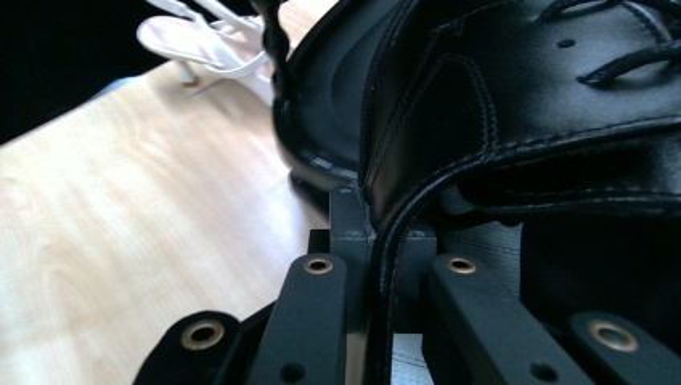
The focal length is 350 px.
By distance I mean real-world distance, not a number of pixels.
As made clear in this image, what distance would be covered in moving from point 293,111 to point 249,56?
0.184 meters

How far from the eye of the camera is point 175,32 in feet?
1.111

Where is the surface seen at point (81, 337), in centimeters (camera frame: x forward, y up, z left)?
(25.6, -10.8, 19.1)

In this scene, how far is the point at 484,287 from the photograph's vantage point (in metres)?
0.068

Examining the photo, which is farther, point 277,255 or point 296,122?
point 277,255

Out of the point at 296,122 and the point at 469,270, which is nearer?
the point at 469,270

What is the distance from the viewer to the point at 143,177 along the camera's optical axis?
329 millimetres

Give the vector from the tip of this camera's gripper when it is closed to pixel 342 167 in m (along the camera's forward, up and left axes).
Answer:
(0.085, 0.020, 0.007)

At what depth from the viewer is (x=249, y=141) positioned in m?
0.348

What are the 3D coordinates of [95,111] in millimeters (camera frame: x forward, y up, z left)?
(374, 87, 263)

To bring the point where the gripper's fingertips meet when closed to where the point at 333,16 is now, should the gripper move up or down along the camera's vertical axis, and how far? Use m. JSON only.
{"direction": "up", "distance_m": 0.129}

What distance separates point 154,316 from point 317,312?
0.253 metres

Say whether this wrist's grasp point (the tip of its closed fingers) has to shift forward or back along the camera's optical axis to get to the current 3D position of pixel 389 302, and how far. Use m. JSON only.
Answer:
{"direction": "back", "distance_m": 0.032}

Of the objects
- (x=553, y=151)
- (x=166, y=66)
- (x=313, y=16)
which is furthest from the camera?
(x=313, y=16)

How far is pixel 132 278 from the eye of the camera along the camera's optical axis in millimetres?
278

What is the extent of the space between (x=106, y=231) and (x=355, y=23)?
0.268m

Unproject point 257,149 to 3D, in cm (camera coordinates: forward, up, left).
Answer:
(34.3, 4.1, 8.0)

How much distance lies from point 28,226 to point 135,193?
0.092 m

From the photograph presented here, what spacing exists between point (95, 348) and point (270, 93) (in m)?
0.257

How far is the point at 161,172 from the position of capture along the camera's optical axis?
33.1cm

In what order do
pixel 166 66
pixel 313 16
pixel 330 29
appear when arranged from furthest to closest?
pixel 313 16 > pixel 166 66 > pixel 330 29

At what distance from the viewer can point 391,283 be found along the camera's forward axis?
8.1cm

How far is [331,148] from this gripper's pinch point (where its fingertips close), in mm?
101

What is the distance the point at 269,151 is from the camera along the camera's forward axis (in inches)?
13.46

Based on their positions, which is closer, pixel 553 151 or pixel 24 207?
pixel 553 151

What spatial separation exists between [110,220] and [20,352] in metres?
0.109

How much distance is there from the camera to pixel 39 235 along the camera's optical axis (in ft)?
0.982
